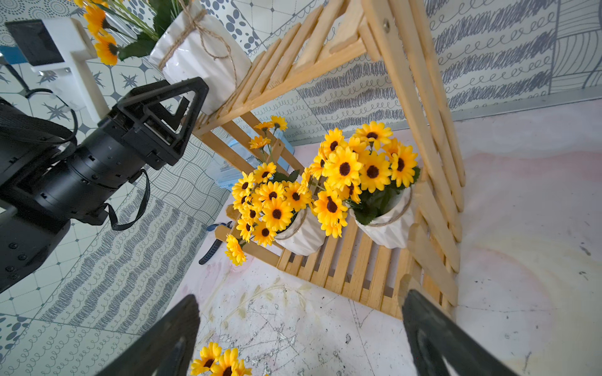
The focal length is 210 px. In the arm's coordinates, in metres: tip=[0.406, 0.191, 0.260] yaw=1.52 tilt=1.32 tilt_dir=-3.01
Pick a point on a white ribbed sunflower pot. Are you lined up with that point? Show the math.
White ribbed sunflower pot: at (302, 238)
Going straight down, the gripper lands at: (427, 371)
Error right in the image: about -0.113 m
Error up in the image: about 0.159 m
Image right, in the arm's axes = (cos(yaw), sin(yaw)) = (cos(1.52), sin(1.52)) = (0.051, 0.999)
Image up, in the arm's axes = (-sin(yaw), cos(yaw)) = (-0.999, 0.051)
Move = error right * image right + error up * image up = -0.113 * (0.051, 0.999) + 0.159 * (-0.999, 0.051) = (-0.165, -0.105) m
New position = tip + move = (0.406, 0.191) + (-0.165, -0.105) = (0.241, 0.086) m
Distance to move = sqrt((-0.165)^2 + (-0.105)^2) = 0.196 m
Lined up (within 0.02 m)? 0.196 >= 0.02, so no
